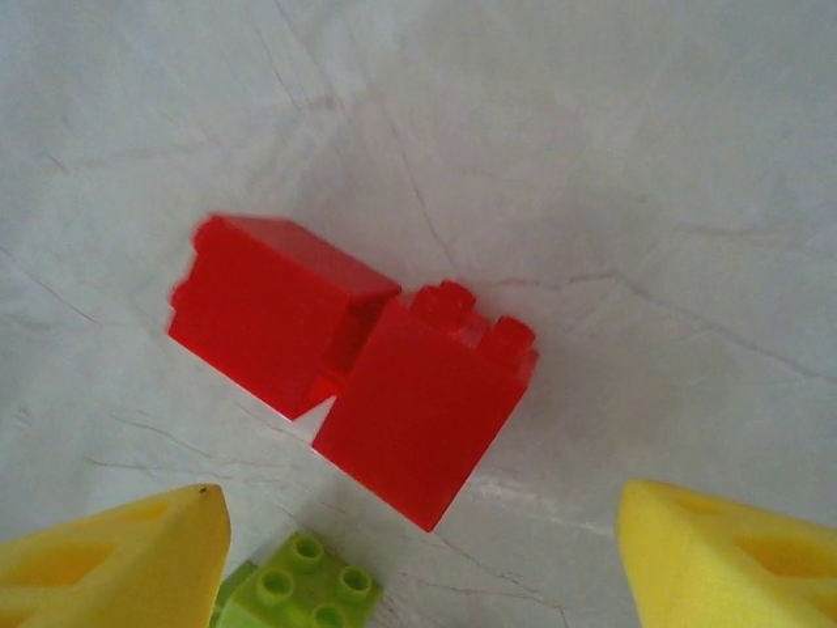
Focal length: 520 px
[request] Suppose the image is rotated 180 degrees. Which of the red lego seen at (440, 376) or the green lego seen at (304, 588) would end up nearer the bottom edge?
[reply] The red lego.
[request] Suppose the red lego seen at (440, 376) and the green lego seen at (304, 588) swapped positions. From the camera's view, which side of the green lego seen at (304, 588) would the red lego seen at (440, 376) sit on, right or left?
[reply] Left.
[request] Which arrow key, left or right, moves a cursor on this image from the green lego seen at (304, 588) toward the red lego seen at (440, 376)?
[reply] Right.
